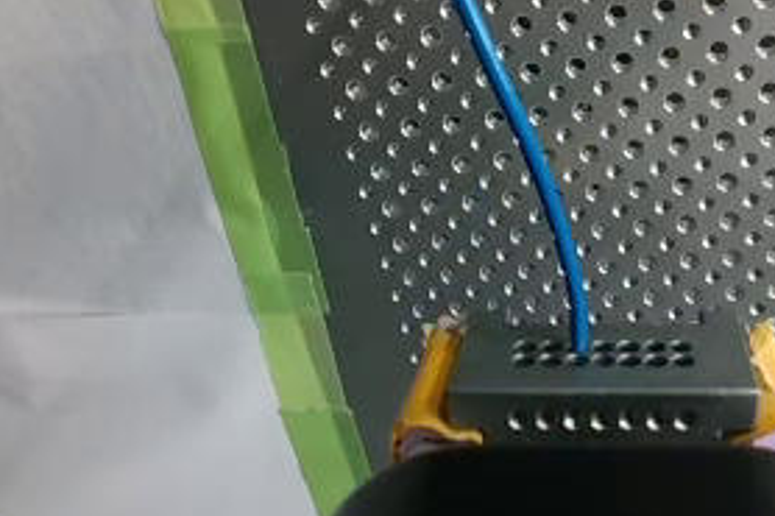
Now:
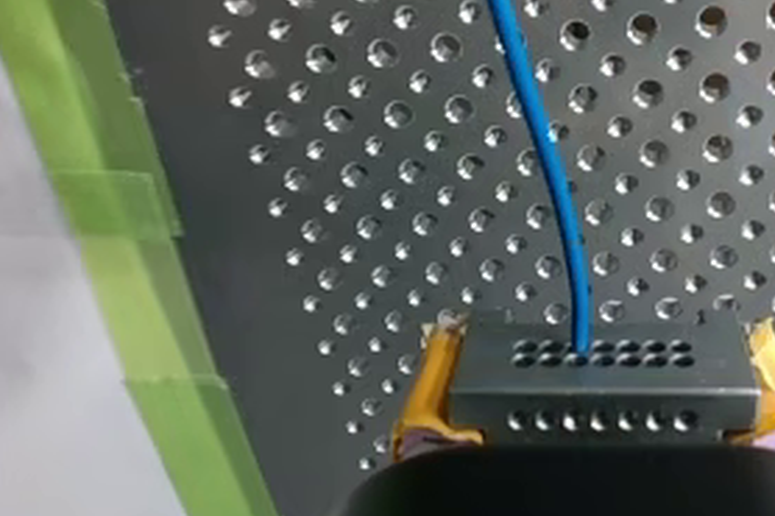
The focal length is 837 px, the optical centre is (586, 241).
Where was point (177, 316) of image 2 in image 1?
[321, 366]
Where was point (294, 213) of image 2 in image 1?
[407, 299]
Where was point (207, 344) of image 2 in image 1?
[341, 385]
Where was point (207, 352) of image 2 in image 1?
[341, 391]
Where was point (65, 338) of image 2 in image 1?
[240, 381]
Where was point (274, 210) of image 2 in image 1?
[394, 297]
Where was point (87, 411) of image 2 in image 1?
[250, 432]
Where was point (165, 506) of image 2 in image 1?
[299, 501]
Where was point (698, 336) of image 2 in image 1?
on the gripper
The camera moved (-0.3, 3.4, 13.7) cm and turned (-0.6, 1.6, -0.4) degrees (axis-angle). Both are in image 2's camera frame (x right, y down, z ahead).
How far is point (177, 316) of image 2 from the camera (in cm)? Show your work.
In image 1: (321, 366)
Lens distortion: small
Corrected for the turn = (321, 366) rotated by (0.6, -1.6, 0.4) degrees = (295, 356)
Parallax in x = 295 - 177 = 118 px
Pixels from centre = 295 - 586 = -291 px
Depth = (focal length * move right - pixels from centre * move ahead) / parallax = (837 * (-0.3) - (-291) * 13.7) / 118 = (-251.1 - (-3986.7)) / 118 = 3735.6 / 118 = 31.7 cm
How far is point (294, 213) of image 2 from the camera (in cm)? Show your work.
In image 1: (407, 299)
Lens distortion: small
Corrected for the turn = (407, 299) rotated by (0.6, -1.6, 0.4) degrees = (382, 289)
Parallax in x = 382 - 294 = 88 px
Pixels from centre = 382 - 586 = -204 px
Depth = (focal length * move right - pixels from centre * move ahead) / parallax = (837 * (-0.3) - (-204) * 13.7) / 88 = (-251.1 - (-2794.8)) / 88 = 2543.7 / 88 = 28.9 cm
